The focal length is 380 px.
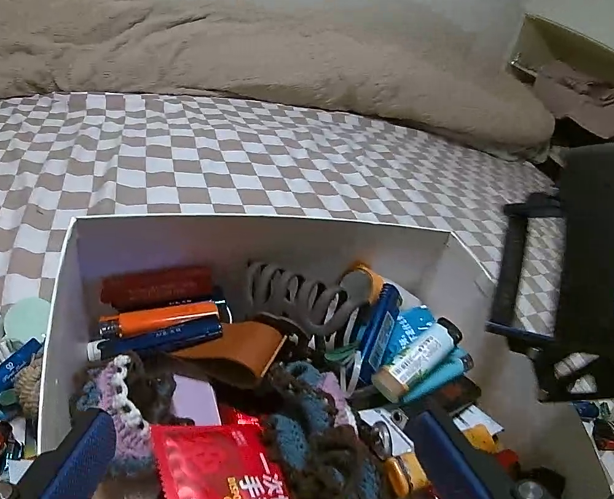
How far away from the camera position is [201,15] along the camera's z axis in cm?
78.3

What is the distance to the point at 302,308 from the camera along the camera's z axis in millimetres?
237

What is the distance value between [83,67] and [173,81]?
0.20 metres

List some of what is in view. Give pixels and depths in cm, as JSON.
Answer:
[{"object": "white box", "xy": [265, 235], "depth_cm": 26.0}]

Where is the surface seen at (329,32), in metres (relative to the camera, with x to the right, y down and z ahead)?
(0.075, -0.587, 0.901)

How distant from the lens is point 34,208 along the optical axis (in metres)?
0.35

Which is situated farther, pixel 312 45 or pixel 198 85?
pixel 312 45

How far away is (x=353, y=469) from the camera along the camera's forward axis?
15.6 centimetres

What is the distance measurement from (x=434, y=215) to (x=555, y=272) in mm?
286

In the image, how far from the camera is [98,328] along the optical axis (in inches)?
8.94

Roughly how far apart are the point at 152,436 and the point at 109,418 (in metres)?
0.07

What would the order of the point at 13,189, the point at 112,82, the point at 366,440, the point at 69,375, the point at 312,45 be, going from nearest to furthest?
the point at 69,375 < the point at 366,440 < the point at 13,189 < the point at 112,82 < the point at 312,45

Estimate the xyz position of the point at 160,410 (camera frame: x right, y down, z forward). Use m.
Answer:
(-0.073, 0.080, 0.167)

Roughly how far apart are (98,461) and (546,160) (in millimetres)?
1588

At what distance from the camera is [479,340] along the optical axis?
289mm

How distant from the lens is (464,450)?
0.08 metres

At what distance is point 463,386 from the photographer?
0.24m

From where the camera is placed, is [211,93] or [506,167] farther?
[506,167]
